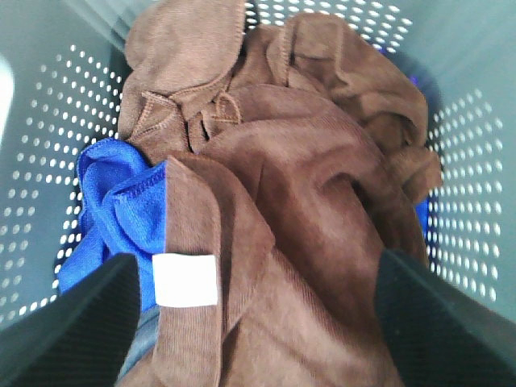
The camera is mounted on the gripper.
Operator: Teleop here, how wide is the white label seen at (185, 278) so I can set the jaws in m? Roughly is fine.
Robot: I'd put it at 0.03 m.
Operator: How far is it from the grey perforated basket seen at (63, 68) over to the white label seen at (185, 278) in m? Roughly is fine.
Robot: It's about 0.15 m.
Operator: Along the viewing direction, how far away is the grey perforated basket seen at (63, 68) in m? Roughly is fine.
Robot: I'd estimate 0.24 m.
